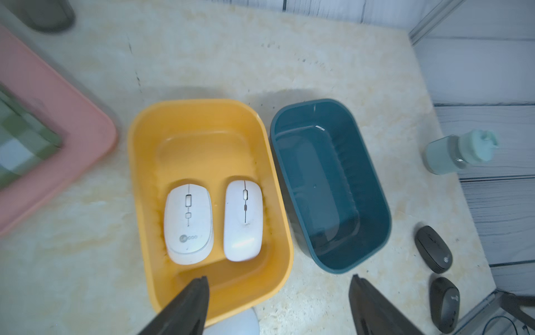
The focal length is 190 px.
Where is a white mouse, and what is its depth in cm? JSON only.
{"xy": [188, 227], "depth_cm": 23.5}
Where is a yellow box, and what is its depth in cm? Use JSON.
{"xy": [199, 142], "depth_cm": 28.3}
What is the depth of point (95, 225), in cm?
22.6
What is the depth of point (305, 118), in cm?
33.5
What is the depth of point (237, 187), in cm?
27.2
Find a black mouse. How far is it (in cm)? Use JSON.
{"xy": [435, 253], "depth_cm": 38.6}
